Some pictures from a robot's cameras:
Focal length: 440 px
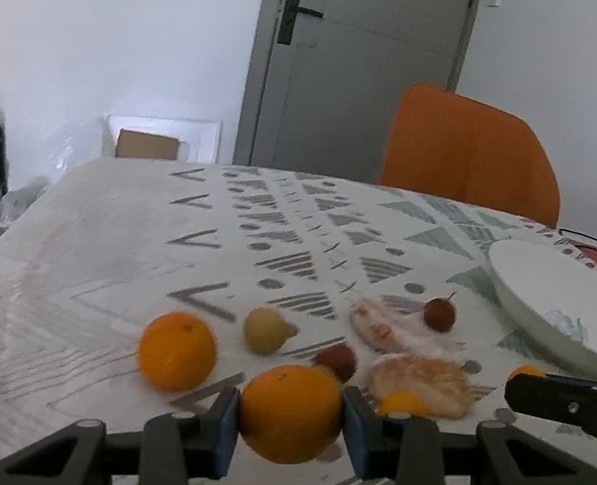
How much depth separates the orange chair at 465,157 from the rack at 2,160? 0.603 meters.
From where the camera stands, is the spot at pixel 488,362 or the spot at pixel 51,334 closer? The spot at pixel 51,334.
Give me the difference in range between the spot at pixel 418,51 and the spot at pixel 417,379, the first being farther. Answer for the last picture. 1.448 meters.
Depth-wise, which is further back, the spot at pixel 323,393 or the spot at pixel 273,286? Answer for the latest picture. The spot at pixel 273,286.
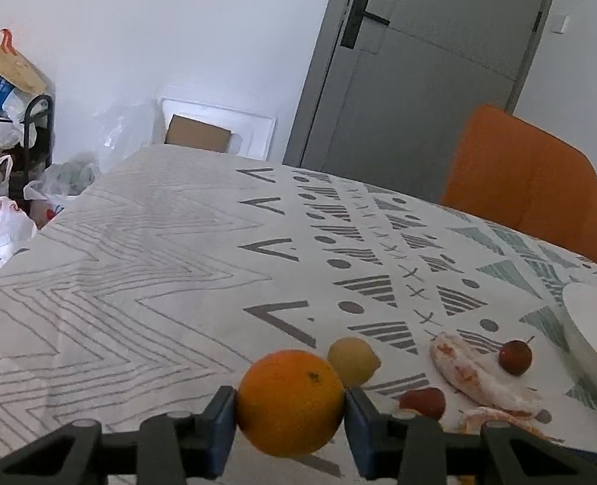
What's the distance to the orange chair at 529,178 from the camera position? 0.846 meters.
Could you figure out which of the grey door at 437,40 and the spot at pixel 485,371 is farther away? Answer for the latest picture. The grey door at 437,40.
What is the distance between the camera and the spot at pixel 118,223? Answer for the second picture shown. 0.312 meters.
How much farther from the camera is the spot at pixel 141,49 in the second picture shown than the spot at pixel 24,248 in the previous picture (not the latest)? 1.213 meters.
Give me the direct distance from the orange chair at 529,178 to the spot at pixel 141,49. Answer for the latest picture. 1.433 meters.
